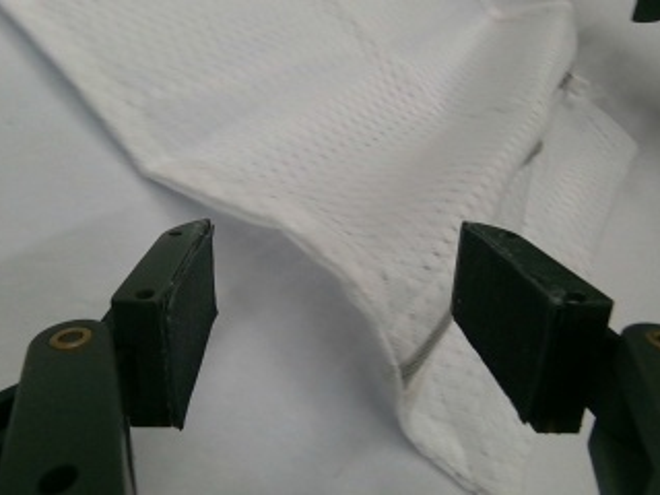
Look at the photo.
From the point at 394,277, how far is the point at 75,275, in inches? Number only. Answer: 4.0
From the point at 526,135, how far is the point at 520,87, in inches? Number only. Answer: 1.6
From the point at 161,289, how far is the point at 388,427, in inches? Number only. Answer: 4.2
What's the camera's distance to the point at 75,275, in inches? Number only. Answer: 4.8
